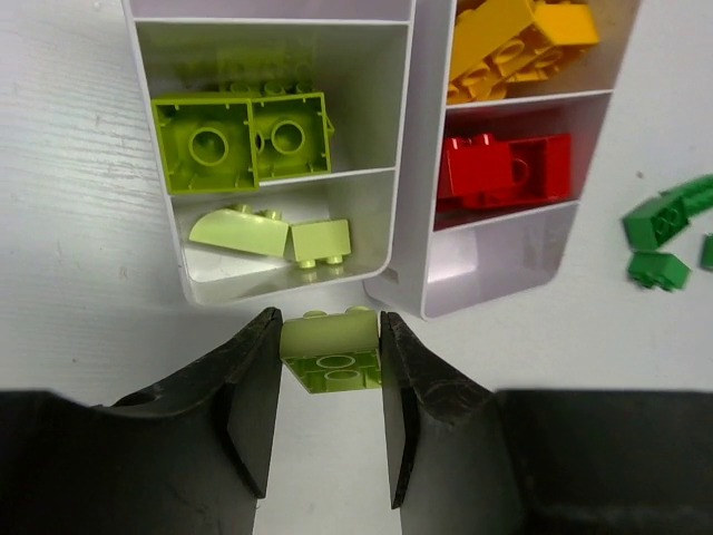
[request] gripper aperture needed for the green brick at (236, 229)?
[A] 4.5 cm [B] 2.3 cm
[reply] B
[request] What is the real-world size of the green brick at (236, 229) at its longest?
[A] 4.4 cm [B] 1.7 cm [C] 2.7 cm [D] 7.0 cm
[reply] A
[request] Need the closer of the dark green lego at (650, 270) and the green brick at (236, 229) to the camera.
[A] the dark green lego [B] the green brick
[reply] B
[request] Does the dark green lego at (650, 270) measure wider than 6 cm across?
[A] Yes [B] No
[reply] B
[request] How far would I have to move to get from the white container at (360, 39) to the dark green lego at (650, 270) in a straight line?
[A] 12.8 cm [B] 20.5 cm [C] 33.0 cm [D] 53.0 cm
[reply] C
